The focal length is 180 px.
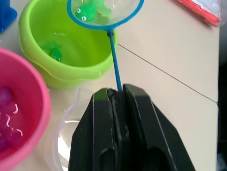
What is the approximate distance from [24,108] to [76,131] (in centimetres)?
16.8

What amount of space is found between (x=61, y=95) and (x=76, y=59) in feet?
0.192

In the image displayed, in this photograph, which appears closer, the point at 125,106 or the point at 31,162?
the point at 125,106

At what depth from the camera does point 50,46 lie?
0.252 metres

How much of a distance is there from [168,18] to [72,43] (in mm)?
277

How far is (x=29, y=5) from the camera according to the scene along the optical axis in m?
0.190

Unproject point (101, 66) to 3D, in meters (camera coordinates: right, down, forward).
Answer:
(-0.014, -0.021, 0.202)

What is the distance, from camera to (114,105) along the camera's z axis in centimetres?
7.4

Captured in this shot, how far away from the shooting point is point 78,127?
6.7 cm

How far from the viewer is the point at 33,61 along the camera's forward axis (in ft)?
0.617

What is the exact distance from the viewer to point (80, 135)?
6.4 centimetres

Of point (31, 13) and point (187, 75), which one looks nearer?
point (31, 13)

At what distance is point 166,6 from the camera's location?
0.460m

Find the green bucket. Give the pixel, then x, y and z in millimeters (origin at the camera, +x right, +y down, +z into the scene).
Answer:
(66,46), at (-70, -59, 267)

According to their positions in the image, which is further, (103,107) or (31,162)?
(31,162)

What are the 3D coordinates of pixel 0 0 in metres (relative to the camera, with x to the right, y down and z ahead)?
(-0.126, -0.096, 0.195)

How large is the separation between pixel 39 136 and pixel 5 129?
71mm

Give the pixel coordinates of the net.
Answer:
[106,1]

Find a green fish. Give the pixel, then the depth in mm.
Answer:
(89, 9), 183 mm

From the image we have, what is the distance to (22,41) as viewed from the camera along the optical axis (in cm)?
18.4
